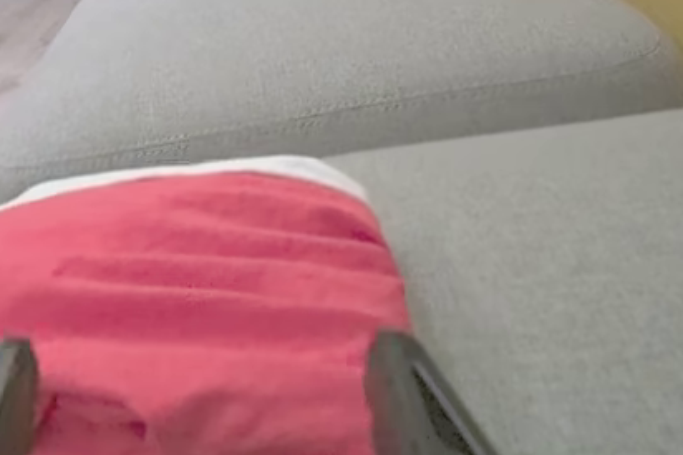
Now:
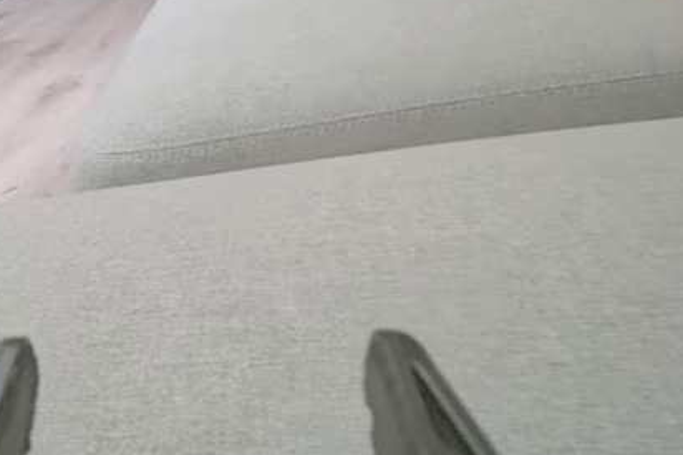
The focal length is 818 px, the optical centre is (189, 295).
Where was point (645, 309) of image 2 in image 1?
[492, 347]
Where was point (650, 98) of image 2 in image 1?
[553, 99]
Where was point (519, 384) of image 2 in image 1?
hidden
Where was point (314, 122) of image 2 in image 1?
[218, 130]
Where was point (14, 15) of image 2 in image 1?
out of view
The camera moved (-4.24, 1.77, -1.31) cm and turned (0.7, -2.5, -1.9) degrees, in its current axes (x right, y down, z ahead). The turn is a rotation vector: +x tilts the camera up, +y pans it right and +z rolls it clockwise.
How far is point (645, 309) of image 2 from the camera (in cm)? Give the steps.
Match in image 1: (492, 347)
Lens distortion: small
With the camera's turn undone = (492, 347) rotated by (-0.7, 2.5, 1.9) degrees = (531, 369)
Disparity in x = 531 − 645 = -114 px
Pixels from centre = 531 − 189 = 342 px
Depth = (focal length × move right − pixels from centre × move ahead) / disparity = (818 × (-4.24) − 342 × (-1.31)) / (-114) = (-3468.32 − (-448.02)) / (-114) = -3020.3 / (-114) = 26.5 cm
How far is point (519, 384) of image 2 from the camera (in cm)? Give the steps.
Match in image 1: hidden, so can't triangulate
Depth ≈ 23.9 cm
